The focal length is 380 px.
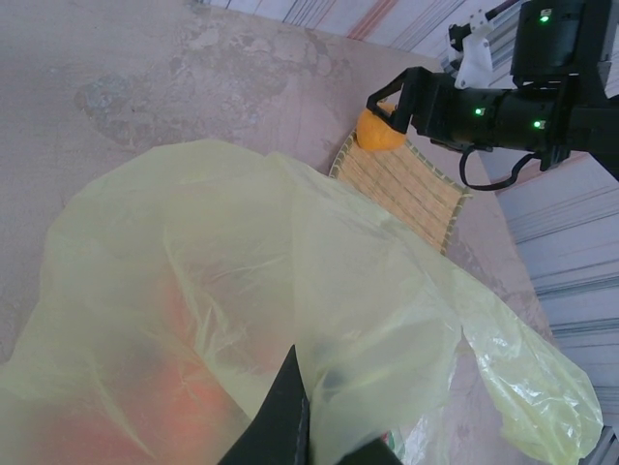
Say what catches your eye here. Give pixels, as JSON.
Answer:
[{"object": "film", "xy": [242, 291]}]

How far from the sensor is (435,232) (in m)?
0.544

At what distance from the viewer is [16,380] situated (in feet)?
0.796

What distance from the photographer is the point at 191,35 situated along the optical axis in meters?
0.420

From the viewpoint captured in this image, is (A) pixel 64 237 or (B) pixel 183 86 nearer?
(A) pixel 64 237

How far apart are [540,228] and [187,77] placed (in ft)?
2.184

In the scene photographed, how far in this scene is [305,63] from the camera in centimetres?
51.4

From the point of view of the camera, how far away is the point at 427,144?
61.9cm

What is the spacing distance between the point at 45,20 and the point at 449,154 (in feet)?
1.895

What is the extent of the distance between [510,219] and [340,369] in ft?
2.555

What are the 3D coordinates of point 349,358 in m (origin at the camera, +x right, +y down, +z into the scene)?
(0.010, 0.028, 0.082)

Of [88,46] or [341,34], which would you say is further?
[341,34]

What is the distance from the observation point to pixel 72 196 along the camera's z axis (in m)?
0.300

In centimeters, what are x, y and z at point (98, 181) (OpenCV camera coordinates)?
(-17.0, -4.0, 30.7)

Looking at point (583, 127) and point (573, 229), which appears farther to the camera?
point (573, 229)

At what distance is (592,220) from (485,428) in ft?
1.345

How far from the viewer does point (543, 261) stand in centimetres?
71.1

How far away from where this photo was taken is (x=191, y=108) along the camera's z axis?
1.279 feet
